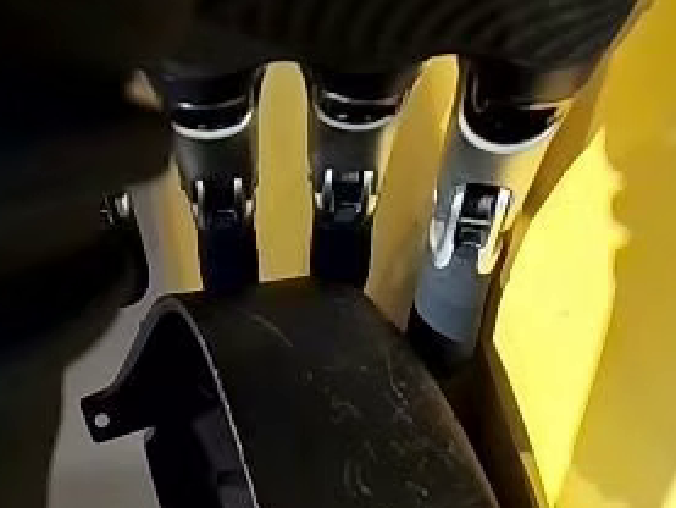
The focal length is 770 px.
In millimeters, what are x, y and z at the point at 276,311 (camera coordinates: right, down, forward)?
(-13, 12, 160)

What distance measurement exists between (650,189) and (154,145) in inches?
4.49

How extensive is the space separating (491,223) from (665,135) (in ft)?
0.110

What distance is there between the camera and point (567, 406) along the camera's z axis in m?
0.166

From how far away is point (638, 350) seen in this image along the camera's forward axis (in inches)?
5.98

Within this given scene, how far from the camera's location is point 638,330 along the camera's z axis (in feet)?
0.499

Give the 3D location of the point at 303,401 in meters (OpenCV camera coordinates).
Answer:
(-0.007, 0.028, 0.147)

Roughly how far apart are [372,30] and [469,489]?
93 millimetres

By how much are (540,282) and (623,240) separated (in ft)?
0.073

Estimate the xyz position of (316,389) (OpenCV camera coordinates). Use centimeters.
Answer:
(-0.4, 2.6, 14.9)

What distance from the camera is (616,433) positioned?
15.6cm

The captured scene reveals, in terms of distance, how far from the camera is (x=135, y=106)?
2.42 inches

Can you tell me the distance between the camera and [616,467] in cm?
15.5

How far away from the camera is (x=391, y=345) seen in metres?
0.162

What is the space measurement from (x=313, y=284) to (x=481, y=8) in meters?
0.089

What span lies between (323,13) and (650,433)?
0.106m

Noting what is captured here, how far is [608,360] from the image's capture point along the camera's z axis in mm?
158

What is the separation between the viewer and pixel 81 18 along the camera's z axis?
5.5 cm
